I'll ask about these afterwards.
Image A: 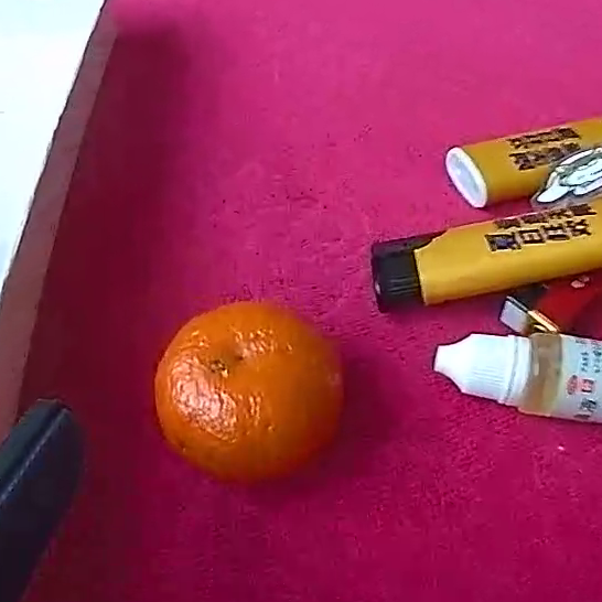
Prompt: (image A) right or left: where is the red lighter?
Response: right

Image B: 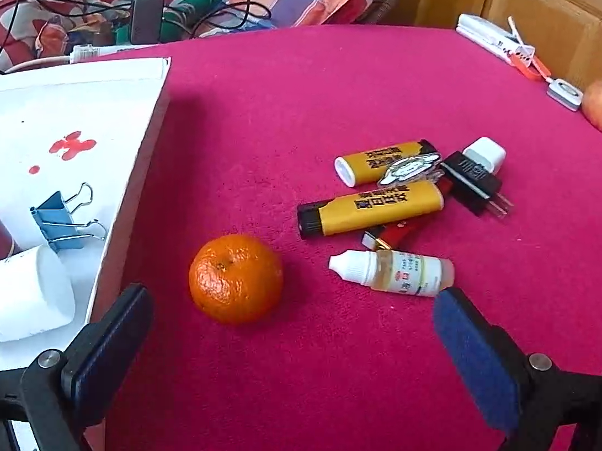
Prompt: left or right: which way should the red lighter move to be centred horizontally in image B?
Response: left

